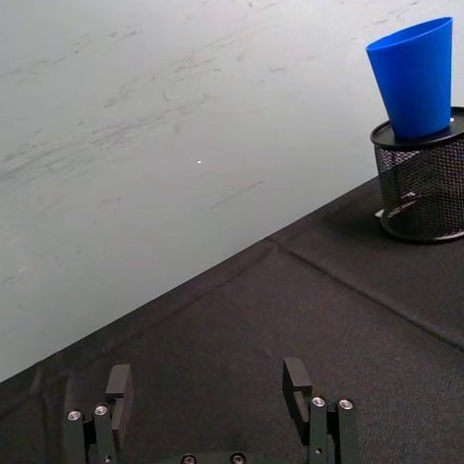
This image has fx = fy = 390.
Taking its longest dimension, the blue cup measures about 4 inches.
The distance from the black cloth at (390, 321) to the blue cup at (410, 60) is 8 inches.
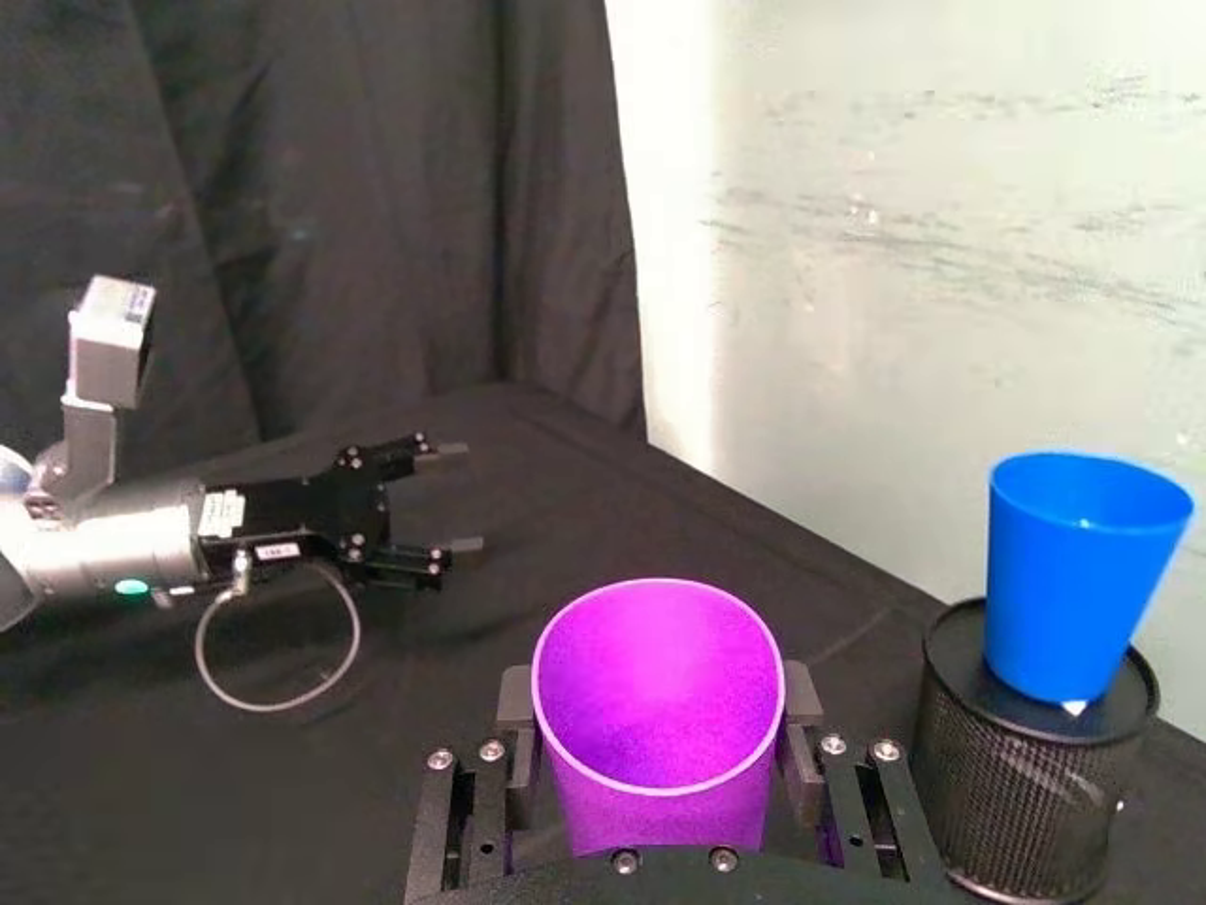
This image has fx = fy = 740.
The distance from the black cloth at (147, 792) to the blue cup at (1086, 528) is 18 inches.
